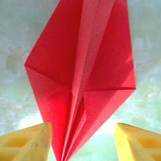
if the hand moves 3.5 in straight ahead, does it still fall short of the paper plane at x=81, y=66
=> no
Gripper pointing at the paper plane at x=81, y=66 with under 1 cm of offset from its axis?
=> no
